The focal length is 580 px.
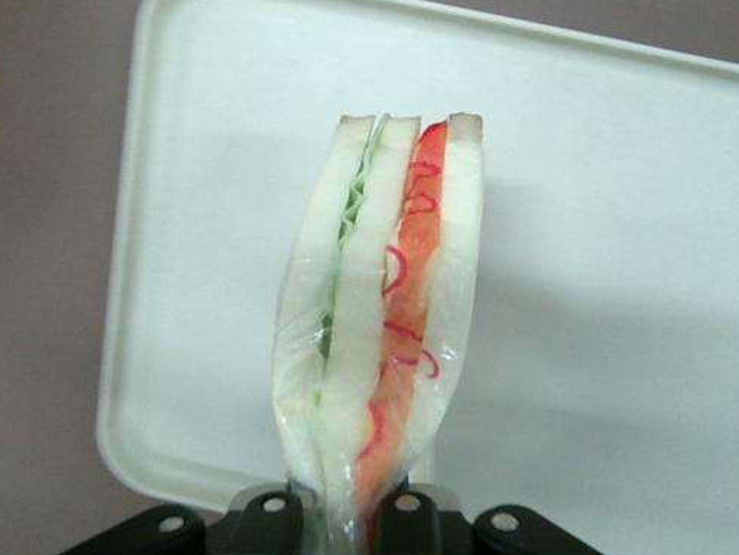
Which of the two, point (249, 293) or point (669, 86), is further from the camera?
point (249, 293)

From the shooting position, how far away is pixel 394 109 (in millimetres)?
268

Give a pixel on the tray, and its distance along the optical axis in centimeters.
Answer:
[638,205], 26.1 centimeters

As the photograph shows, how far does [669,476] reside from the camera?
284 millimetres

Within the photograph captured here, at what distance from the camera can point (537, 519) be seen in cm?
10.9

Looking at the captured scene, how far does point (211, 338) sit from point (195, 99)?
0.389ft

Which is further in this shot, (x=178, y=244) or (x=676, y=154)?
(x=178, y=244)

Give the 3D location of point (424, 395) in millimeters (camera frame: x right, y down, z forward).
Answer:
(13, 29, 141)

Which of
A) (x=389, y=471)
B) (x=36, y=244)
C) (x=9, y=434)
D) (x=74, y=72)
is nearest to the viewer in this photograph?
(x=389, y=471)

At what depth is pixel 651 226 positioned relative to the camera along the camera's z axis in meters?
0.26

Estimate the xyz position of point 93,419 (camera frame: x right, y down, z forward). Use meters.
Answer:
(-0.150, 0.078, 0.324)

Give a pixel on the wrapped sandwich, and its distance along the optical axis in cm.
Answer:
(388, 311), 14.9 cm

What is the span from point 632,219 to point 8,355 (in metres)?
0.33

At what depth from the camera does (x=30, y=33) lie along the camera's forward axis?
11.19 inches

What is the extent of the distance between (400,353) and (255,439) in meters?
0.19

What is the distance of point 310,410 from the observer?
14.2cm

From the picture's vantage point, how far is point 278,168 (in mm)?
281

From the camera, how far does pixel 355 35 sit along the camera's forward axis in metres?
0.26

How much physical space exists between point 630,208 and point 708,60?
0.229 feet
